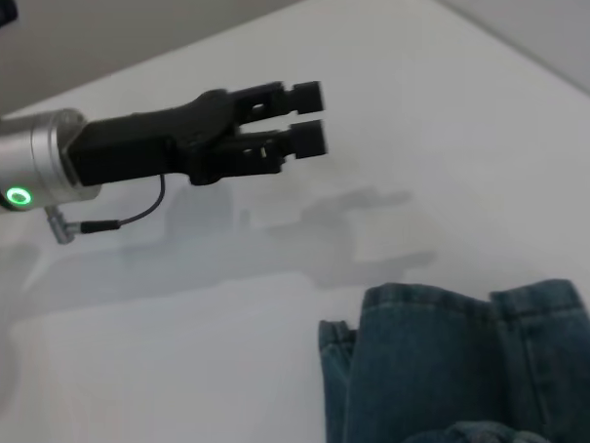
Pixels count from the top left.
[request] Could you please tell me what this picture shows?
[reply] A black two-fingered robot gripper reaches over a white surface, with a piece of blue denim-like fabric lying at the lower right.
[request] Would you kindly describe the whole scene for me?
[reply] A robot arm with a silver section, a glowing green ring light and a black two-fingered gripper extends in from the left over a plain white surface. The arm casts a soft shadow on the surface, and a stitched piece of blue denim-like fabric lies at the lower right. A grey area is visible beyond the surface in the upper corners.
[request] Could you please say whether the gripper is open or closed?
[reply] It's open.
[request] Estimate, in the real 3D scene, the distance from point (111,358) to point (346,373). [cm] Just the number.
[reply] 17.5
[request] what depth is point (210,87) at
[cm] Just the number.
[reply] 63.9
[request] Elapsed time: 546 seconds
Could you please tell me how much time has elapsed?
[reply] The elapsed time is 546 seconds.
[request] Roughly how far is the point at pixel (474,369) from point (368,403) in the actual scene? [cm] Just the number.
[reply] 6.0
